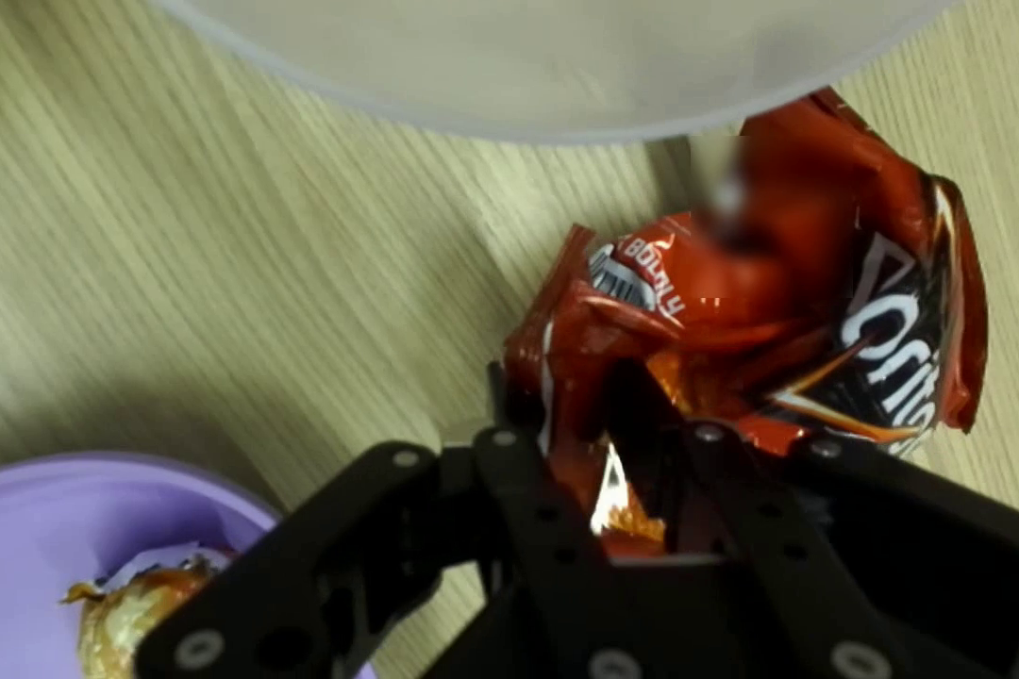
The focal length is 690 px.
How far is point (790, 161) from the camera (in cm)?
15.2
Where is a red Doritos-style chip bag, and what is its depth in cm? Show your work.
Position in the image: (795, 305)
Opposite edges: (542, 397), (970, 231)
Span in pixels = sqrt((970 - 542)**2 + (397 - 231)**2) = 459 px
Real span ~ 9.9 cm
Distance = focal length * real span / span in pixels = 690 * 9.9 / 459 = 14.9 cm
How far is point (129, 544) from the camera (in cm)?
18.6
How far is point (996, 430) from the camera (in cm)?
24.5
